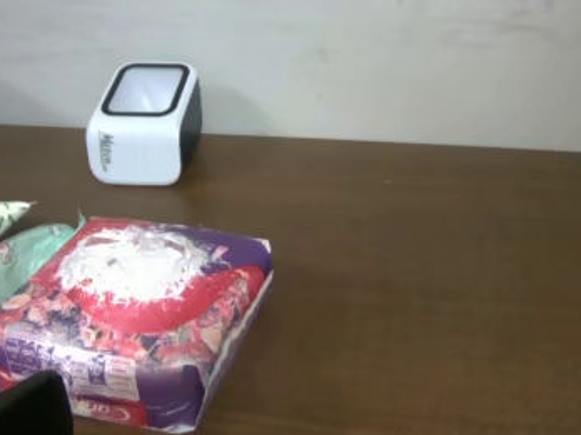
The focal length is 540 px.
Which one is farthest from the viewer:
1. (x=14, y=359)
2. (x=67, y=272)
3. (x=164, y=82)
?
(x=164, y=82)

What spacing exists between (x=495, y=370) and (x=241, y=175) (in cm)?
32.3

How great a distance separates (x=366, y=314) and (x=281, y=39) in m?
0.343

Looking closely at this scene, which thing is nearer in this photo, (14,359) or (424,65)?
(14,359)

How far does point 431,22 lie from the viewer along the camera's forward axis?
54.5cm

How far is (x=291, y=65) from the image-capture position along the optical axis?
1.963 ft

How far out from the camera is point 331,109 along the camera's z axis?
61.5 centimetres

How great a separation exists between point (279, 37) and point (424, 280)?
12.80 inches

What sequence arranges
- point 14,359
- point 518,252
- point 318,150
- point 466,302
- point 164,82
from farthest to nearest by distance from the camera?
1. point 318,150
2. point 164,82
3. point 518,252
4. point 466,302
5. point 14,359

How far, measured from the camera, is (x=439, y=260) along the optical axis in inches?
16.50

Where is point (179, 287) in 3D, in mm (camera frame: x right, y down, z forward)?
(-60, 38, 305)

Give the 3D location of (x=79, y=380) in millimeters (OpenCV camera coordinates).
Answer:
(-105, 82, 282)

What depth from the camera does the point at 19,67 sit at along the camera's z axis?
659 millimetres

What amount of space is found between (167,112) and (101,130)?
6.3cm

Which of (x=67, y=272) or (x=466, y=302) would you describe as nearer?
(x=67, y=272)

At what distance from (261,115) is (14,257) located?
340 millimetres

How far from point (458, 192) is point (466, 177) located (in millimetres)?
37

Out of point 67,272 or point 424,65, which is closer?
point 67,272

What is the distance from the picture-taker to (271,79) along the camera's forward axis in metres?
0.611

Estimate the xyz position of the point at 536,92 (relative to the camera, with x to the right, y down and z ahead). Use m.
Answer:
(0.266, -0.135, 0.560)

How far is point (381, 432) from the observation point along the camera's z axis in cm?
28.8

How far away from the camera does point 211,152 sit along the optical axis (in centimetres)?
60.9

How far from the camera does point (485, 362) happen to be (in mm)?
328
